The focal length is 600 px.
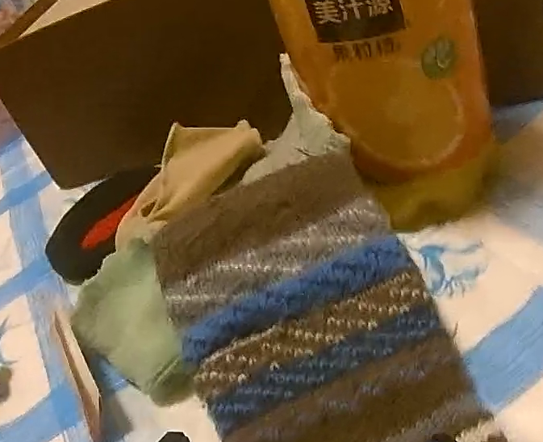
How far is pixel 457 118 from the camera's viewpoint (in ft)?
0.825

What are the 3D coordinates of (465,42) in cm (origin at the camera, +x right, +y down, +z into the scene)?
(8.0, -7.7, 23.8)

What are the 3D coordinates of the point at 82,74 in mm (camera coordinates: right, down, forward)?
(-117, -92, 355)

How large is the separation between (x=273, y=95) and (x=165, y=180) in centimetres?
8.1

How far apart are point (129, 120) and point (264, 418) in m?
0.238

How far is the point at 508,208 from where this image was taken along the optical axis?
26.9 centimetres

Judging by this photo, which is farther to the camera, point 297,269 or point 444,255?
point 444,255

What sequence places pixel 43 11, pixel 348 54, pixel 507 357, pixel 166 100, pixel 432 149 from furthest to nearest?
pixel 43 11 → pixel 166 100 → pixel 432 149 → pixel 348 54 → pixel 507 357

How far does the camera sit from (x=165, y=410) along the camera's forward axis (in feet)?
0.812

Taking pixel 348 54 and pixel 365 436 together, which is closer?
pixel 365 436

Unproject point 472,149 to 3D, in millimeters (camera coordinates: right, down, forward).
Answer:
(91, -34, 265)

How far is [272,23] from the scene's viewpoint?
0.314 metres

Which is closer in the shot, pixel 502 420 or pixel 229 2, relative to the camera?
pixel 502 420

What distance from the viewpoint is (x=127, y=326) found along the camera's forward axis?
0.258 meters

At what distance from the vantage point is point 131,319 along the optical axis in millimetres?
258

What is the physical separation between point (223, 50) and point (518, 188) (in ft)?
0.574

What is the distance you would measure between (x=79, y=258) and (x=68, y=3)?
0.245 meters

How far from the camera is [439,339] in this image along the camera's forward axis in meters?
0.199

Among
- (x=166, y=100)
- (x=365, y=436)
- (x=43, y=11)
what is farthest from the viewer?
(x=43, y=11)

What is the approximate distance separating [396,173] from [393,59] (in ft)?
0.184

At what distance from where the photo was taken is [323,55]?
239 millimetres

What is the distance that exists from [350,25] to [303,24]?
20mm

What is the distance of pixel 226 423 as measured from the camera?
0.205 m
